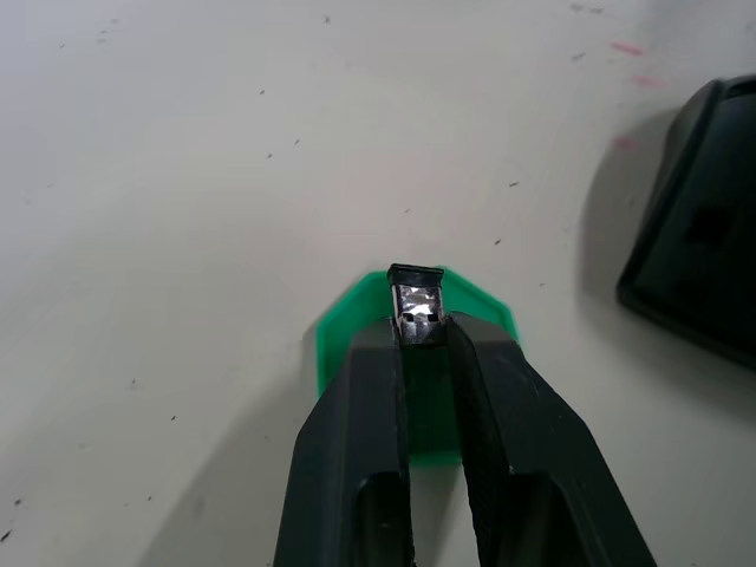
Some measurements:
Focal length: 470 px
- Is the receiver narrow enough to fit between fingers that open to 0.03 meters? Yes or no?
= Yes
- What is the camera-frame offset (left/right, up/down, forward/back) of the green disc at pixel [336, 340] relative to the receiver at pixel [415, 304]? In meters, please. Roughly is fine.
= 0.02 left, 0.01 down, 0.01 forward
